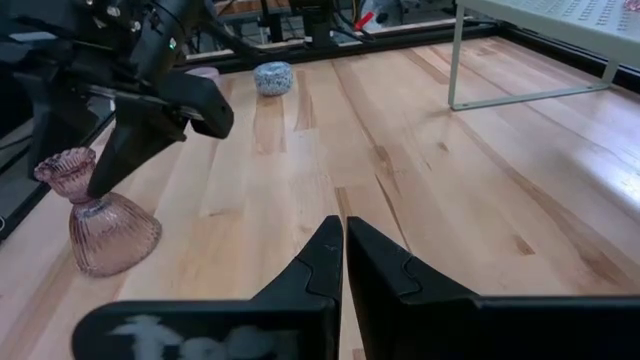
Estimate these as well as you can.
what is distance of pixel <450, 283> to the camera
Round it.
6cm
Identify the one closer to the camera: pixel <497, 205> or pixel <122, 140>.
pixel <122, 140>
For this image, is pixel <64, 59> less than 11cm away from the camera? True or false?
false
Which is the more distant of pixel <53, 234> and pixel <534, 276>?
pixel <53, 234>
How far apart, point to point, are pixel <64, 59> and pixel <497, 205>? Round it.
35cm
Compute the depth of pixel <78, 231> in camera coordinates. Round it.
25cm
